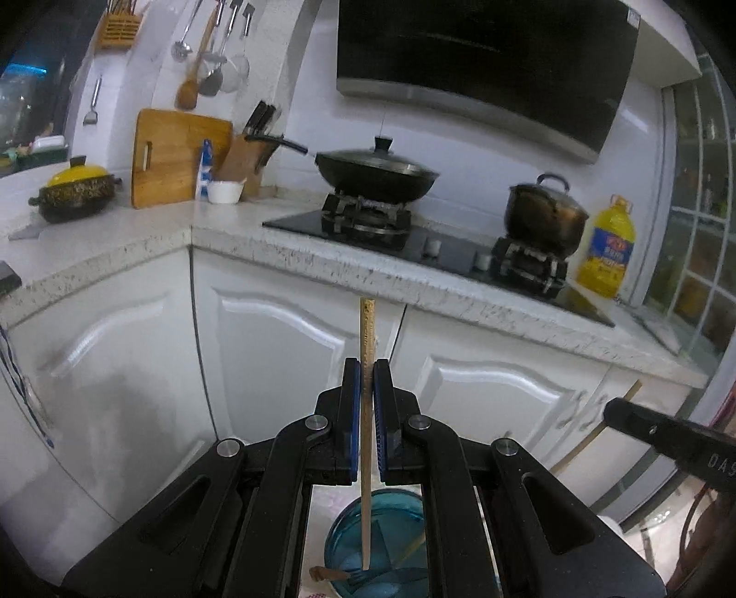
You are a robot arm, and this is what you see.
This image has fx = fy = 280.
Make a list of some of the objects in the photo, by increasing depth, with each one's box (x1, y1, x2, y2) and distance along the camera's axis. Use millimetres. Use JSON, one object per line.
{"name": "brown cooking pot", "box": [505, 173, 589, 259], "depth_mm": 519}
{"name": "wooden cutting board", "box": [132, 109, 232, 208], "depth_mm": 554}
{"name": "black frying pan", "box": [246, 135, 439, 204], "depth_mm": 568}
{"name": "black gas stove", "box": [263, 194, 614, 327], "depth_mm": 650}
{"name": "white bowl", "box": [207, 181, 244, 204], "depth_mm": 678}
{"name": "wooden knife block", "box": [214, 135, 268, 200], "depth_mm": 734}

